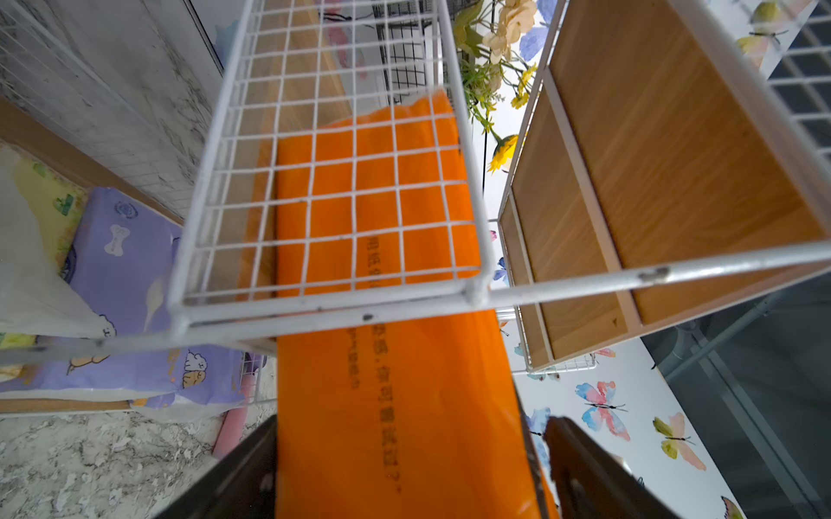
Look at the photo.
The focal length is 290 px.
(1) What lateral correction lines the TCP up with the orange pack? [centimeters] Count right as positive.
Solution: -0.5
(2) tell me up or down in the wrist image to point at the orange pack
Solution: up
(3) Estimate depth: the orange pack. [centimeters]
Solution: 7.6
